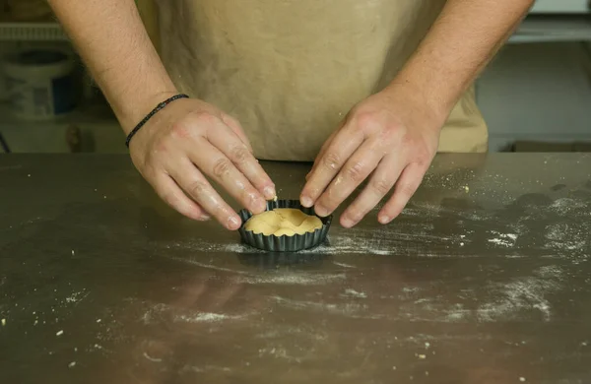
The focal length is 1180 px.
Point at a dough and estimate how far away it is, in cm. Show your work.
Location: (283, 223)
Edge pixels: (244, 225), (321, 222)
Apparent size = sqrt((321 - 244)^2 + (225 - 222)^2) = 77 px
True size: about 8.5 cm
Distance from the camera = focal length * true size / apparent size = 1180 * 8.5 / 77 = 130.3 cm
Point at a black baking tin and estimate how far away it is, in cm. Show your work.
Location: (285, 239)
Edge pixels: (238, 231), (327, 230)
Apparent size = sqrt((327 - 238)^2 + (231 - 230)^2) = 89 px
True size: about 9.5 cm
Distance from the camera = focal length * true size / apparent size = 1180 * 9.5 / 89 = 126.0 cm
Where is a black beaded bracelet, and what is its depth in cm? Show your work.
Location: (152, 114)
Edge pixels: (125, 140), (183, 94)
Apparent size = sqrt((183 - 125)^2 + (140 - 94)^2) = 74 px
True size: about 8.3 cm
Distance from the camera = focal length * true size / apparent size = 1180 * 8.3 / 74 = 132.4 cm
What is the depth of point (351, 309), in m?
1.162
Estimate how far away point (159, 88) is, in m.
1.350
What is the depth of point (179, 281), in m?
1.213
